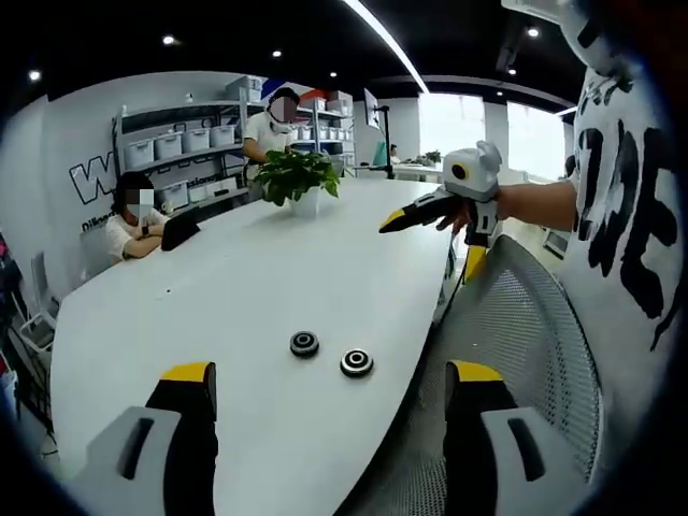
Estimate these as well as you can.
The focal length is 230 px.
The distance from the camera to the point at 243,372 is 0.287 meters.
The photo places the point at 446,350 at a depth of 0.292 meters.
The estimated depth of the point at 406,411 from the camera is 0.246 meters.
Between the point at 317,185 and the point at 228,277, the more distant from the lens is the point at 317,185.
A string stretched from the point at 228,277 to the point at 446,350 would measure 0.515 meters.
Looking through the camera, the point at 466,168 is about 0.263 meters away.
